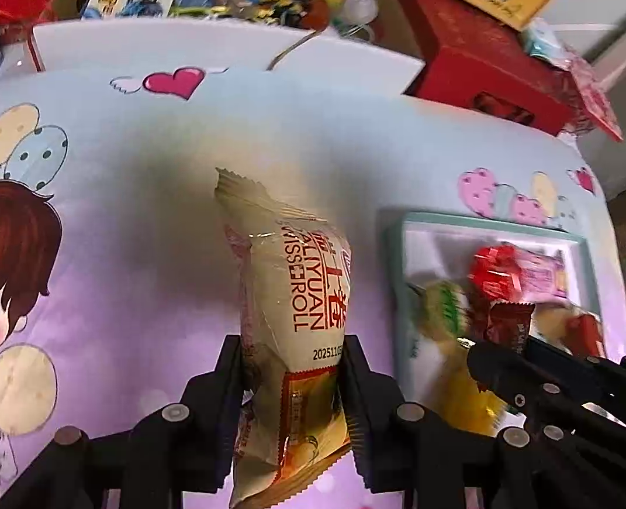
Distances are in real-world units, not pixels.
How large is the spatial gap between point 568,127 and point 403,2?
1.454 feet

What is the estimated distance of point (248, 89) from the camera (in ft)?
0.986

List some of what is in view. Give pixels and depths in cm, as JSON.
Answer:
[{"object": "tray", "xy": [412, 226], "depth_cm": 29.7}, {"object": "beige Swiss roll packet", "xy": [289, 319], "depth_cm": 9.2}]

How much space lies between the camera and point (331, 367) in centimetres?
10.0

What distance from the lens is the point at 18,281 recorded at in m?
0.187

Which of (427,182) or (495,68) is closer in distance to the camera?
(427,182)

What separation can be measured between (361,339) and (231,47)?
28.2cm

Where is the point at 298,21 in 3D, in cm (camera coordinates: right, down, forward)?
(-1.4, -29.4, 38.5)

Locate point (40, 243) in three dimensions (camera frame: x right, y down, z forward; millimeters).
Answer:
(-191, -8, 200)

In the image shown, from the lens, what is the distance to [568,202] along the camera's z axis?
15.89 inches

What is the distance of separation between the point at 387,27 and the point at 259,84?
0.222 metres

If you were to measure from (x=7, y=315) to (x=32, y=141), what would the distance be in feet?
0.464

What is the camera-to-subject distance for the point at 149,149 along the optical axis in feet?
0.818

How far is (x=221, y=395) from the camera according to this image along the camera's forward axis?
0.282 feet

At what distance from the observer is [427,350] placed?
0.272 metres

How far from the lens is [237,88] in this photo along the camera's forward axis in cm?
29.6

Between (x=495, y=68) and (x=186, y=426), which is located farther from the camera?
(x=495, y=68)

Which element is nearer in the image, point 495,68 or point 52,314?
point 52,314
